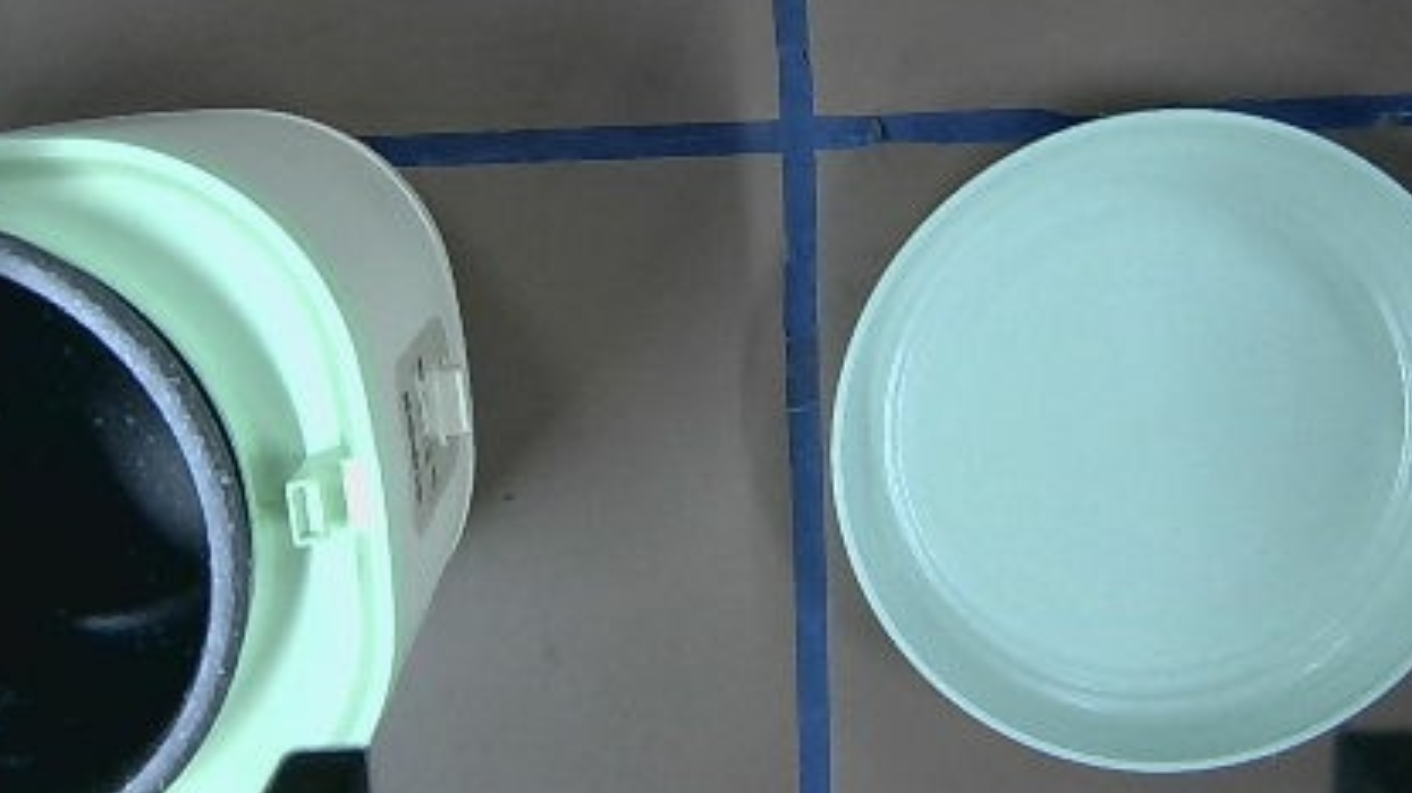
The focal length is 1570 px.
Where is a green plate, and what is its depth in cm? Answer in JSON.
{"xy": [1175, 420], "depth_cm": 48.4}
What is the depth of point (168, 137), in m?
0.351
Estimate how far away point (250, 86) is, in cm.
48.1
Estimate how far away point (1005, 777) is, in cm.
50.7
